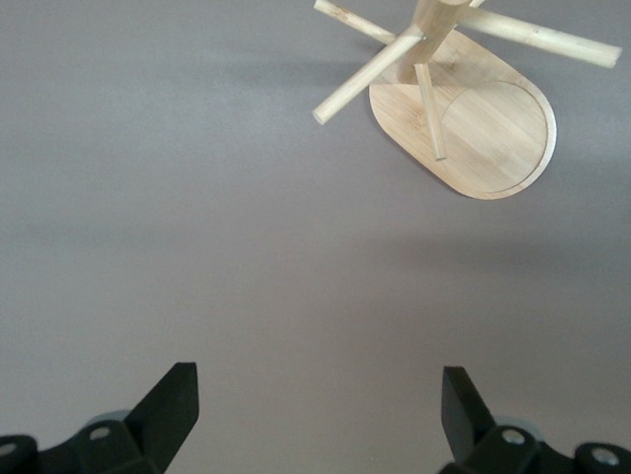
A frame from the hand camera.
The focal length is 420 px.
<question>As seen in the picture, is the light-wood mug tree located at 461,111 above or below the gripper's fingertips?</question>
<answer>above</answer>
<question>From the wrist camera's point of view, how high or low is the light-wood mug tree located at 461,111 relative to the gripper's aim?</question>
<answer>167 mm up</answer>
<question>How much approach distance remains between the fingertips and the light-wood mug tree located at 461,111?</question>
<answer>305 mm</answer>
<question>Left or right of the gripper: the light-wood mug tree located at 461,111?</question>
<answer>right</answer>
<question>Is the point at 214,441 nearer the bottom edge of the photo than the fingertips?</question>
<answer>yes</answer>
